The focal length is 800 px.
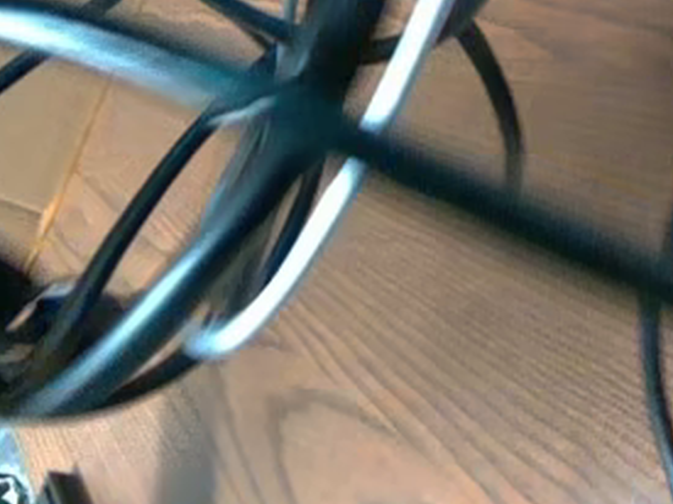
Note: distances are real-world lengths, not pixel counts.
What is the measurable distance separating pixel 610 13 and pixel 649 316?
13.7 centimetres

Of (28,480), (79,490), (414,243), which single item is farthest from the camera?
(28,480)

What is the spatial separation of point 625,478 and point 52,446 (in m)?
0.580

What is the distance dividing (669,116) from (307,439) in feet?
0.766

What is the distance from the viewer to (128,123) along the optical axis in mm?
818

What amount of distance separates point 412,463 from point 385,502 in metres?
0.023

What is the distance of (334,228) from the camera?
1.480 feet

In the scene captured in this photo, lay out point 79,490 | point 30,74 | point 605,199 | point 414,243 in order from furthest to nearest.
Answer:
point 30,74 → point 79,490 → point 414,243 → point 605,199

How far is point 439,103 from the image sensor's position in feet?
1.343

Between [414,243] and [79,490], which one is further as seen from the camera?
[79,490]

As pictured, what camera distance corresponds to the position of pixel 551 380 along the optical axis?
0.298 meters

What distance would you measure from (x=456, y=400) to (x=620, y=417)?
0.262 feet

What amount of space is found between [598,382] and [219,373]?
0.927ft

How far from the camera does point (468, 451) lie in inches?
12.62

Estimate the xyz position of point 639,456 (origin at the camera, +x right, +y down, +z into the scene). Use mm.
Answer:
(101, 68, 260)

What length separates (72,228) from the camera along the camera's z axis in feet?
2.830

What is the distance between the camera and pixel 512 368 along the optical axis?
1.034 ft

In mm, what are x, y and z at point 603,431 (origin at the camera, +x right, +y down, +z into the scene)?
(93, 63, 274)

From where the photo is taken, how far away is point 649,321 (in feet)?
0.895

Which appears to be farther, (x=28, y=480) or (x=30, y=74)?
(x=30, y=74)

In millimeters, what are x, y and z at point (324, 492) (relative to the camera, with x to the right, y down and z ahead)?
(-6, 118, 385)

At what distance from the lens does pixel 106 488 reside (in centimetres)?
59.1
